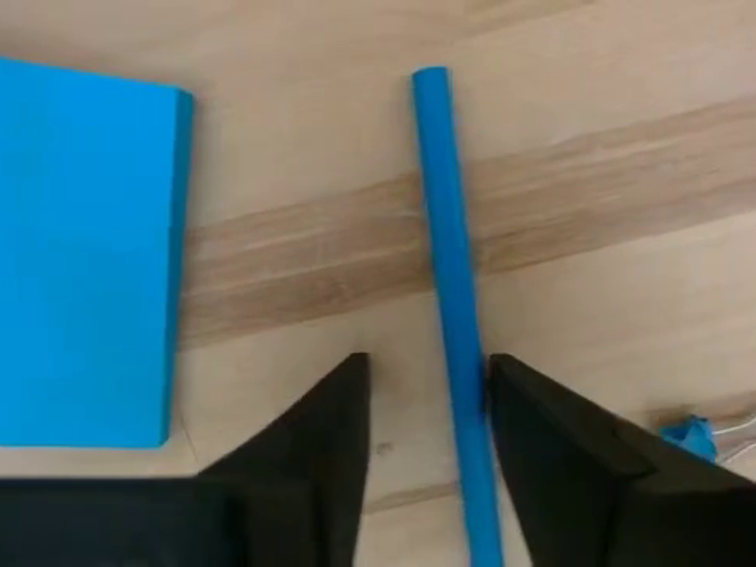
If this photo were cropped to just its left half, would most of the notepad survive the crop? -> yes
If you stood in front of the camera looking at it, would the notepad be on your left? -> no
